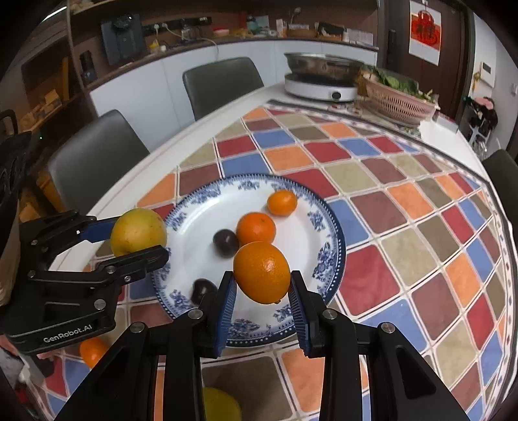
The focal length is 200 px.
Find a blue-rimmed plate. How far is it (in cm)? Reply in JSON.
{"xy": [310, 237], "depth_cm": 21.4}
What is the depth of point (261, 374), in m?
0.137
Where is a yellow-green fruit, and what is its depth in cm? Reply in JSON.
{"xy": [141, 228], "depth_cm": 12.6}
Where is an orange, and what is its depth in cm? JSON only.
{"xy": [261, 269], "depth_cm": 10.0}
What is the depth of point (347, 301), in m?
0.172
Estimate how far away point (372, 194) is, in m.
0.257
